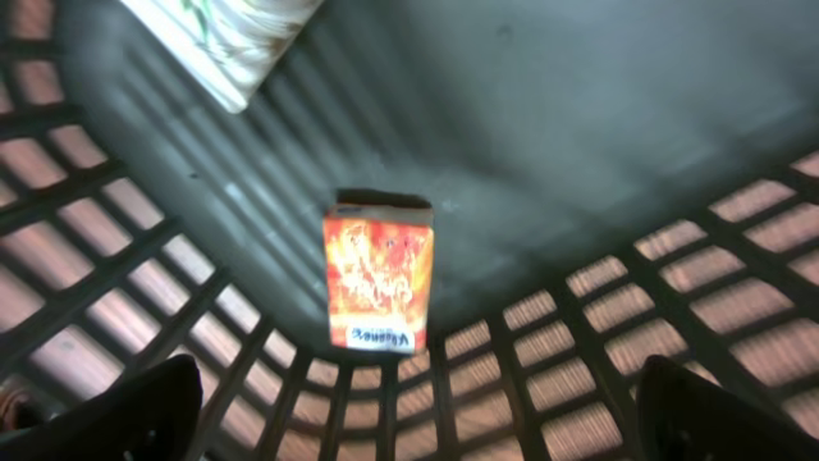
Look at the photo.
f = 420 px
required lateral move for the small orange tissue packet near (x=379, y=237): left
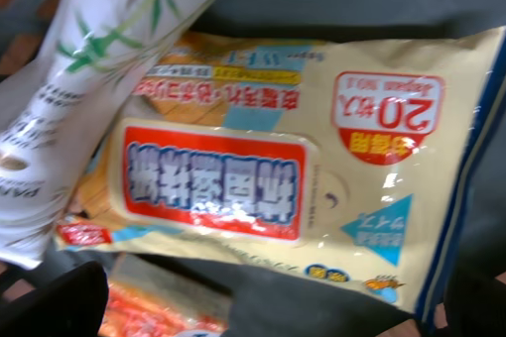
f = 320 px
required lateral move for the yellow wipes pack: right
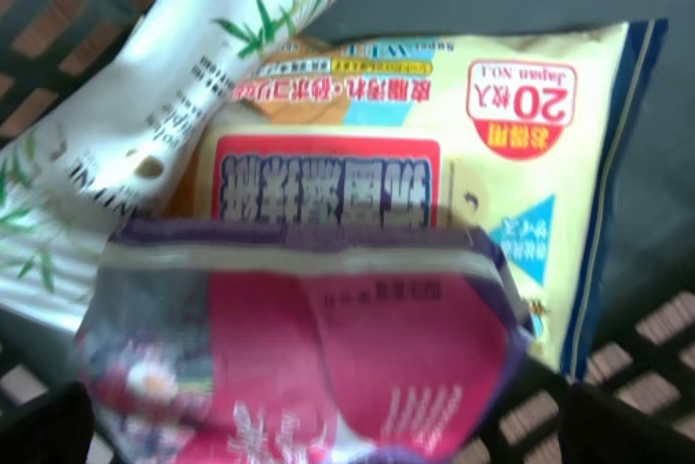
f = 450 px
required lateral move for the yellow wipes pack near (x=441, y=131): right
